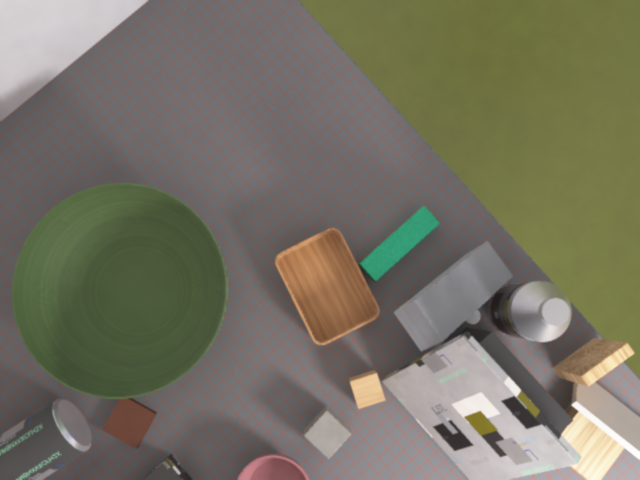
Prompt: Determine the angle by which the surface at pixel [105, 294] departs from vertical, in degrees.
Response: 90 degrees

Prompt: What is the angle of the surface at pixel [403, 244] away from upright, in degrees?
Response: 90 degrees

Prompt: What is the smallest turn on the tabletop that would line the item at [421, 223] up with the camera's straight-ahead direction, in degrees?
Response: 49 degrees

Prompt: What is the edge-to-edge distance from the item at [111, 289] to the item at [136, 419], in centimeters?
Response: 4 cm

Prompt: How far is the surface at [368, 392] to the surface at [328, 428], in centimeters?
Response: 7 cm

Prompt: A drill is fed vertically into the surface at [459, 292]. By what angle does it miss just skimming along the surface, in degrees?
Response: 54 degrees

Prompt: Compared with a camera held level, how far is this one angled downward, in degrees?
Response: 85 degrees

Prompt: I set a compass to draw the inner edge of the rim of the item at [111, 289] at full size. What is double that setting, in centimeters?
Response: 25 cm

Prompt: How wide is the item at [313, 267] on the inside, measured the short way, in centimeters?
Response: 9 cm

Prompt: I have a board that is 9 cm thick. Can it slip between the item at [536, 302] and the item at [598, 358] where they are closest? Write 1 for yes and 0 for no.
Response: 0

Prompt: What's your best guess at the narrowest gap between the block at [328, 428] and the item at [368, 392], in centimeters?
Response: 3 cm

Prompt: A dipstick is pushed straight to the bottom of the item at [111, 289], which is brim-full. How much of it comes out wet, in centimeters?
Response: 9 cm

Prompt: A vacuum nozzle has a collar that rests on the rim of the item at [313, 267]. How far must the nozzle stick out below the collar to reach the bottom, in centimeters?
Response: 4 cm

